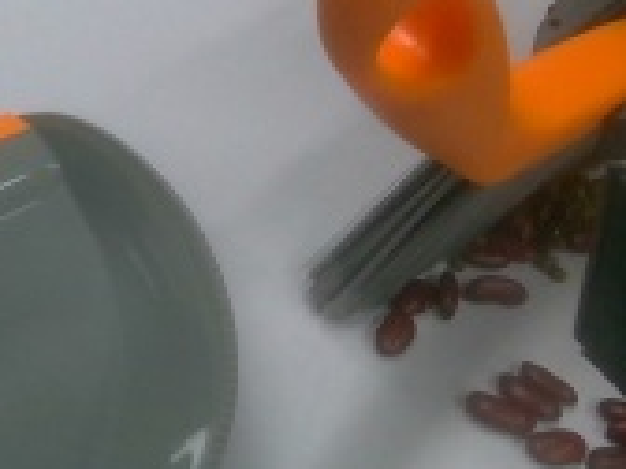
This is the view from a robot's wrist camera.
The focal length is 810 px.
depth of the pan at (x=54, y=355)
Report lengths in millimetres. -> 197
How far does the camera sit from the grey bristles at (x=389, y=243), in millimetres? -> 224
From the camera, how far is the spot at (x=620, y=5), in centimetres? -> 22.7
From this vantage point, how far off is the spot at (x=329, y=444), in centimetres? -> 20.5
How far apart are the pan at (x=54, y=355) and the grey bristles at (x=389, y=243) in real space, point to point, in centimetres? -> 9.2
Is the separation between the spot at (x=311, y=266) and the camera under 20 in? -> yes
